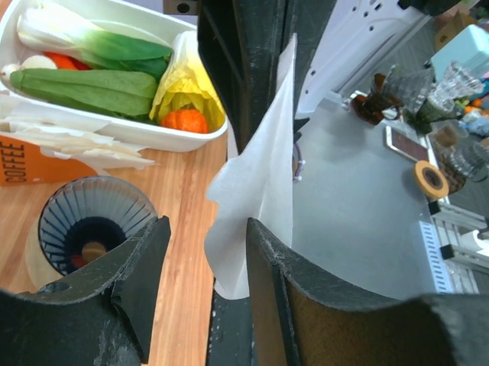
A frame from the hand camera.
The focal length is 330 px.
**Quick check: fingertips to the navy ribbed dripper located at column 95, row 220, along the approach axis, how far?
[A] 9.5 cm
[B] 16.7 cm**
[A] 9.5 cm

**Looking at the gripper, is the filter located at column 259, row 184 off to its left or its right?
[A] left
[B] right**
[B] right

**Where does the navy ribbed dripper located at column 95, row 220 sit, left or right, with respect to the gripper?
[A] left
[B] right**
[A] left

